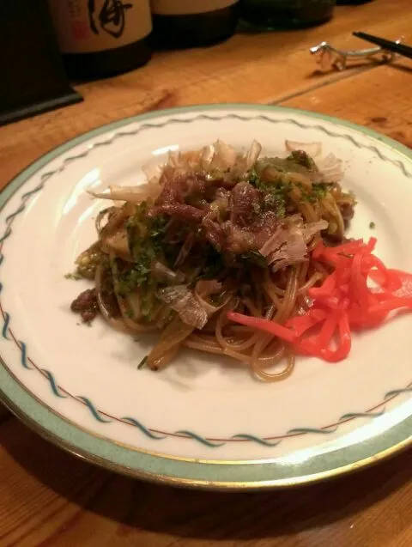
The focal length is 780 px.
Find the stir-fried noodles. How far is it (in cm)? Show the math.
Position in the image: (216, 249)
Endpoints: (82, 313), (350, 195)
Span in the image = √((350 − 82)² + (313 − 195)²) = 293 px
Physical span ≈ 15.0 cm
Depth = focal length × physical span ÷ span in the image = 780 × 15.0 ÷ 293 = 39.9 cm
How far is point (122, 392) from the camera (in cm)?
34.7
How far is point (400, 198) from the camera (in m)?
0.435
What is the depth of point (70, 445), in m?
0.312
